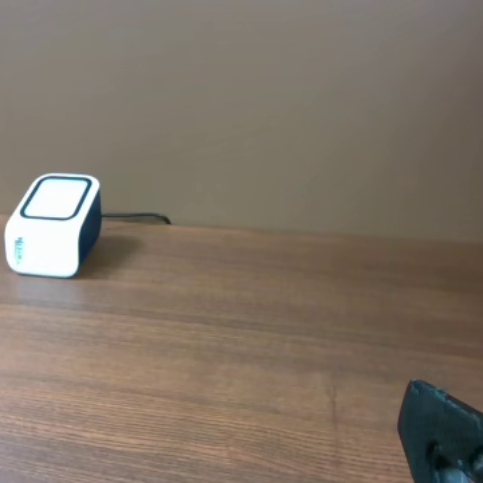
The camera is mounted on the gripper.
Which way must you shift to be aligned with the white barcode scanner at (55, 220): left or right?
left

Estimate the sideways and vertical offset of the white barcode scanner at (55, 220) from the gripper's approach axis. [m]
0.155 to the left; 0.113 down

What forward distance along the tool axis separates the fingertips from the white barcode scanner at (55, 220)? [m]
0.383

